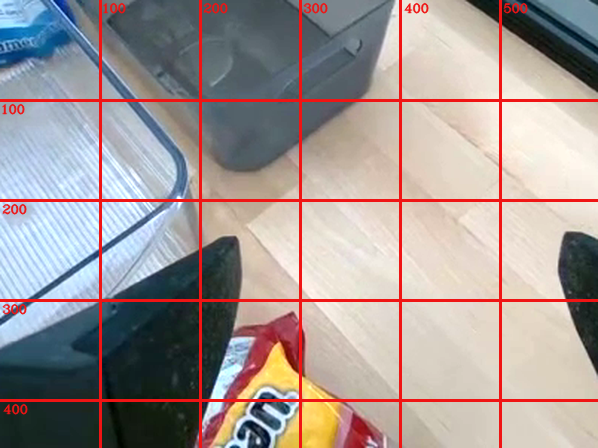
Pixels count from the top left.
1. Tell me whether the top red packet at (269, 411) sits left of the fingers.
yes
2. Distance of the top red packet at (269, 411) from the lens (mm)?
180
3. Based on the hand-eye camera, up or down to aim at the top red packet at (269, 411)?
down
